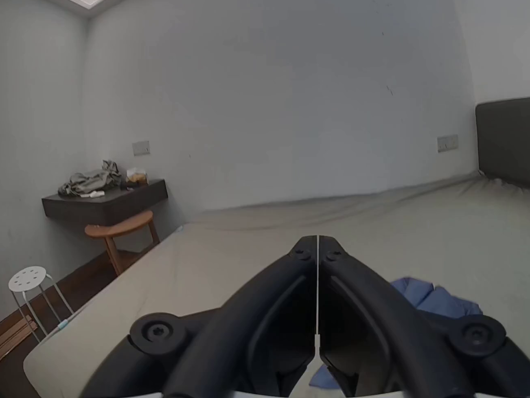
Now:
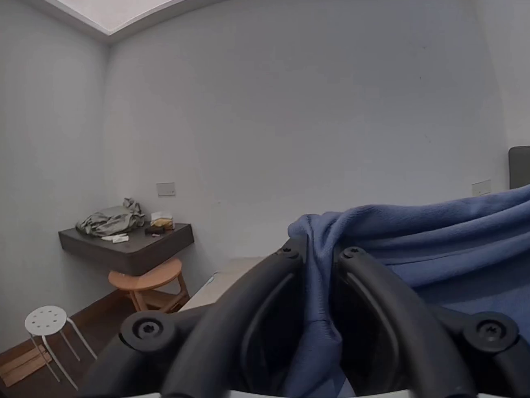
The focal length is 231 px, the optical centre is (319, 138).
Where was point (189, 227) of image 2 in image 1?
[163, 182]
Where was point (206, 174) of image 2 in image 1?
[177, 129]
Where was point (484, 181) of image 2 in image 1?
[450, 136]
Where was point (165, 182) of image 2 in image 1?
[140, 142]
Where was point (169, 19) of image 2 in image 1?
out of view
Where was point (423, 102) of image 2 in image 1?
[385, 56]
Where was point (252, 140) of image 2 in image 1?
[219, 94]
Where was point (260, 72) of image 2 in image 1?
[228, 31]
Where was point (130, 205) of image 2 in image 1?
[108, 166]
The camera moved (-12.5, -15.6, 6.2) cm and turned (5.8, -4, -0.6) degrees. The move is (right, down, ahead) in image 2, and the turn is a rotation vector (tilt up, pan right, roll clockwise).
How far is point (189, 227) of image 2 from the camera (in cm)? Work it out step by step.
Same point in image 1: (163, 182)
Lens distortion: too large to triangulate
Depth by eye ≈ 136.5 cm
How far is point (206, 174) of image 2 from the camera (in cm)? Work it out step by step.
Same point in image 1: (177, 129)
Lens distortion: too large to triangulate
Depth by eye ≈ 139.9 cm
